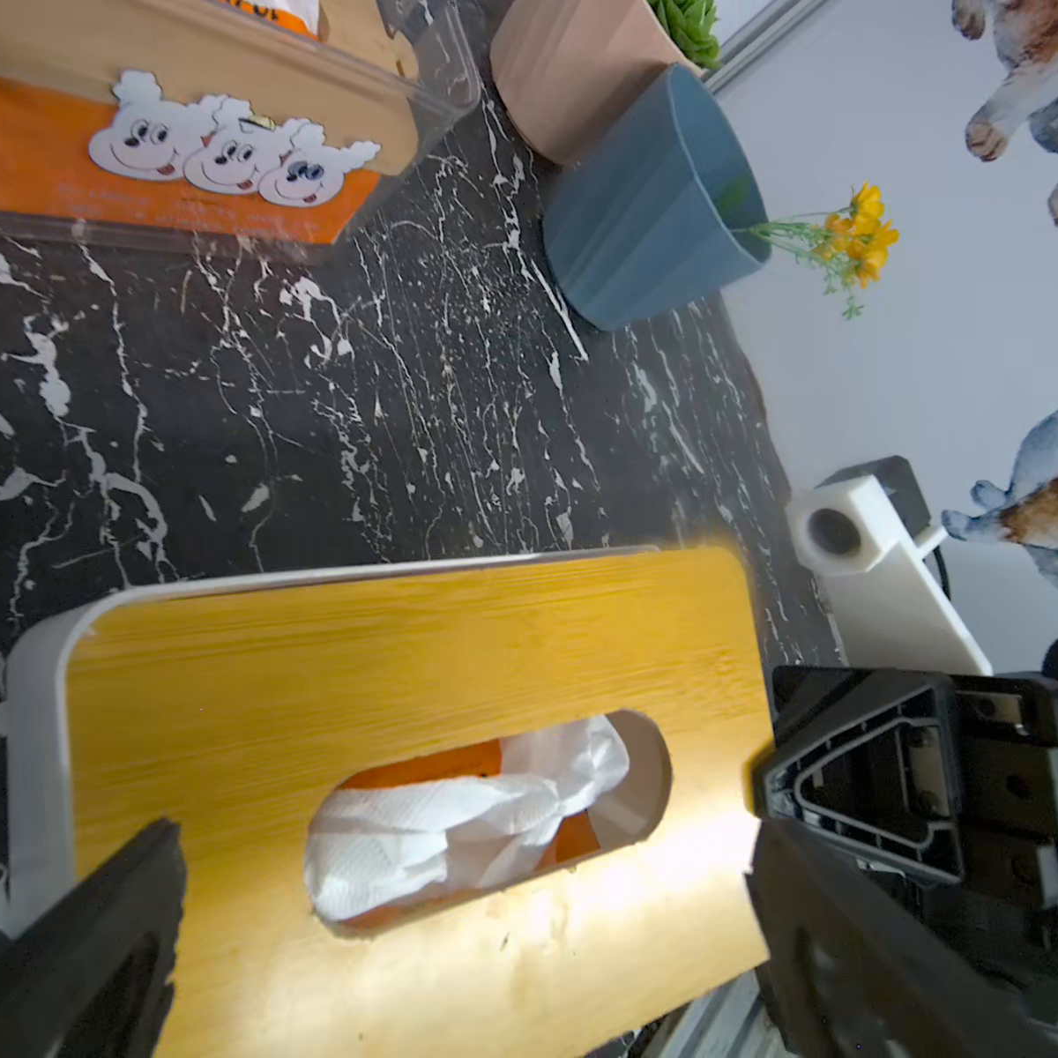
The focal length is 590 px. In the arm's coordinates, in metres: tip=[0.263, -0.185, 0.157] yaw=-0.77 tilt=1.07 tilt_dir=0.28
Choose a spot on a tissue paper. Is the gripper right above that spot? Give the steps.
Tissue paper: at (452, 835)
Going straight down, the gripper lands at: (315, 832)
Offset right in the image: about 0.040 m
Offset up in the image: about -0.002 m
Image right, in the arm's axes = (cos(yaw), sin(yaw)) = (cos(-0.77), sin(-0.77)) = (0.718, -0.696)
Image up, in the arm's axes = (-sin(yaw), cos(yaw)) = (0.696, 0.718)
Move = offset right * image right + offset up * image up = 0.040 * (0.718, -0.696) + (-0.002) * (0.696, 0.718) = (0.027, -0.029) m
New position = tip + move = (0.263, -0.185) + (0.027, -0.029) = (0.290, -0.214) m
Distance to move = sqrt(0.027^2 + (-0.029)^2) = 0.040 m
Lined up (within 0.02 m)? 0.040 >= 0.02, so no
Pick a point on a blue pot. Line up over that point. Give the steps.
Blue pot: at (640, 244)
Going straight down, the gripper lands at: (315, 832)
Offset right in the image: about 0.202 m
Offset up in the image: about 0.312 m
Image right, in the arm's axes = (cos(yaw), sin(yaw)) = (cos(-0.77), sin(-0.77)) = (0.718, -0.696)
Image up, in the arm's axes = (-sin(yaw), cos(yaw)) = (0.696, 0.718)
Move = offset right * image right + offset up * image up = 0.202 * (0.718, -0.696) + 0.312 * (0.696, 0.718) = (0.362, 0.083) m
New position = tip + move = (0.263, -0.185) + (0.362, 0.083) = (0.625, -0.102) m
Distance to move = sqrt(0.362^2 + 0.083^2) = 0.371 m
Lined up before the move (within 0.02 m)? 0.371 >= 0.02, so no
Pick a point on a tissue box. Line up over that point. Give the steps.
Tissue box: at (199, 703)
Going straight down, the gripper lands at: (315, 832)
Offset right in the image: about -0.029 m
Offset up in the image: about 0.024 m
Image right, in the arm's axes = (cos(yaw), sin(yaw)) = (cos(-0.77), sin(-0.77)) = (0.718, -0.696)
Image up, in the arm's axes = (-sin(yaw), cos(yaw)) = (0.696, 0.718)
Move = offset right * image right + offset up * image up = -0.029 * (0.718, -0.696) + 0.024 * (0.696, 0.718) = (-0.004, 0.037) m
New position = tip + move = (0.263, -0.185) + (-0.004, 0.037) = (0.259, -0.148) m
Distance to move = sqrt((-0.004)^2 + 0.037^2) = 0.037 m
Lined up before the move (within 0.02 m)? 0.037 >= 0.02, so no
